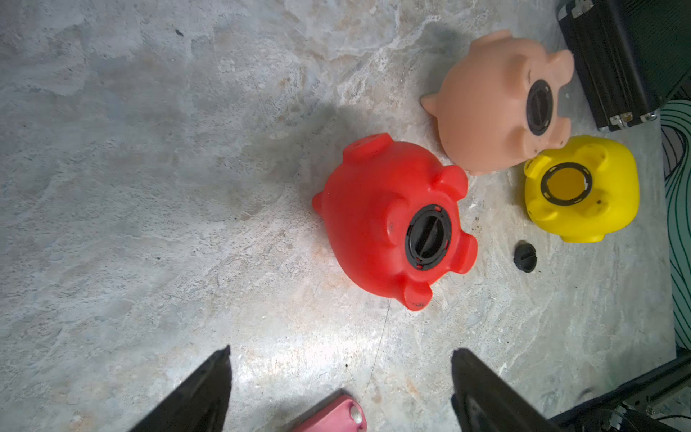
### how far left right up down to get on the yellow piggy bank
Right by 27.0 cm; up by 0.2 cm

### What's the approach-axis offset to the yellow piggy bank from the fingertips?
Around 19.7 cm

